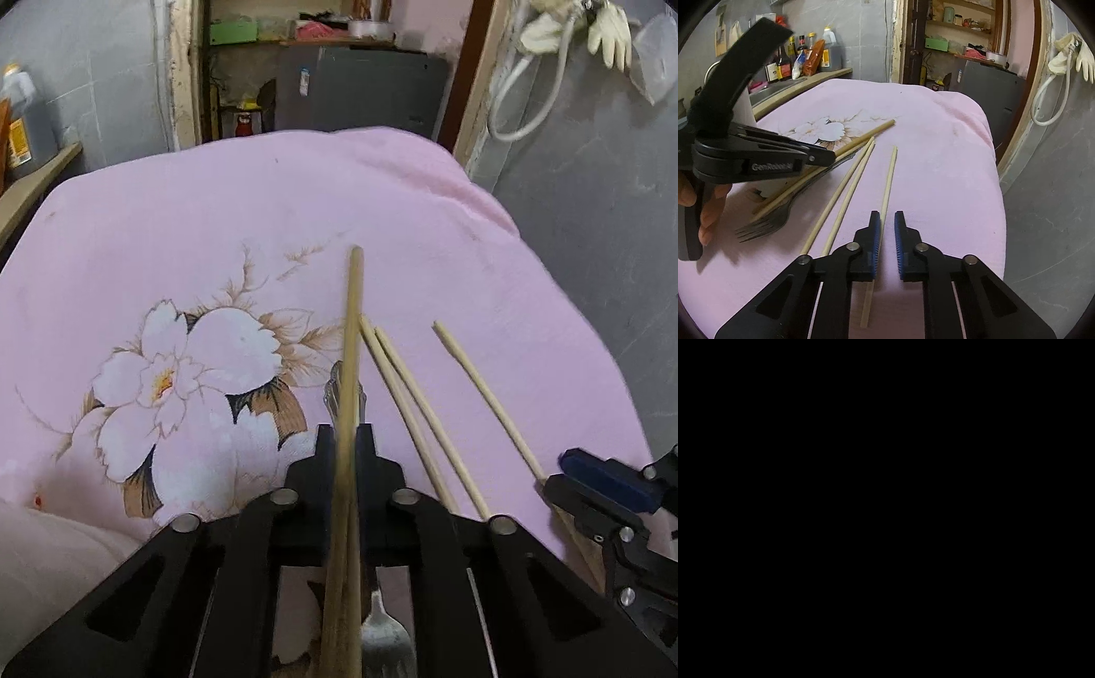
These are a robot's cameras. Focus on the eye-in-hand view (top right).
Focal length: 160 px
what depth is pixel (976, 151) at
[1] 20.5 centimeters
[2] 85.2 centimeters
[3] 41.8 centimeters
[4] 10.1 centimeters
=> [1]
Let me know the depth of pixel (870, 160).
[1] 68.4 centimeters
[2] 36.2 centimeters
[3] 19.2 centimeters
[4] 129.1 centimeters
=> [3]
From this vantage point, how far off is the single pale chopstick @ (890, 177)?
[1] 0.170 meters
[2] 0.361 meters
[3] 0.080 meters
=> [1]
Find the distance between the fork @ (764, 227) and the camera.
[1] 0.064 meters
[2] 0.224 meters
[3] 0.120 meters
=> [3]
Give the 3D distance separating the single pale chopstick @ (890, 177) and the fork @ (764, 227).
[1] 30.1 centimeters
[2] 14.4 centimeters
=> [2]
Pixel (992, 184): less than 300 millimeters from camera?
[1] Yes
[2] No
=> [1]
